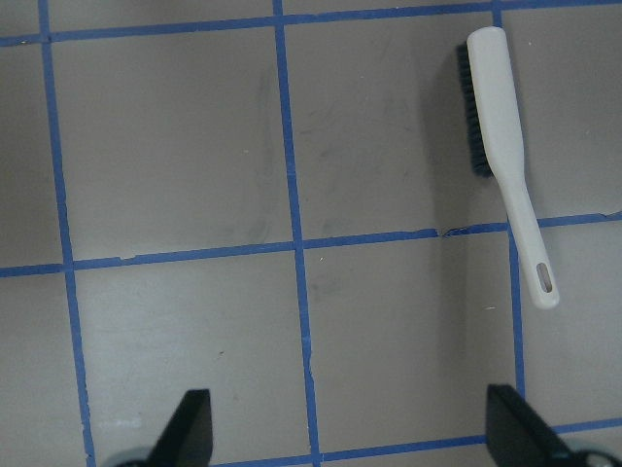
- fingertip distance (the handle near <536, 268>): 329 millimetres
